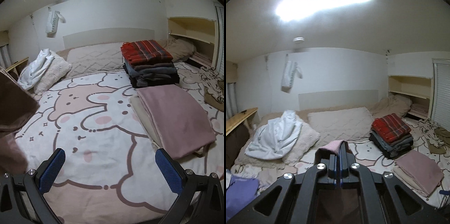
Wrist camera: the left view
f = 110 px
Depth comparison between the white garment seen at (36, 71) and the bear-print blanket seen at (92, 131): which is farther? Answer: The white garment.
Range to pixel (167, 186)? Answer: 186 mm.
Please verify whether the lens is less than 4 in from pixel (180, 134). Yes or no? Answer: No.
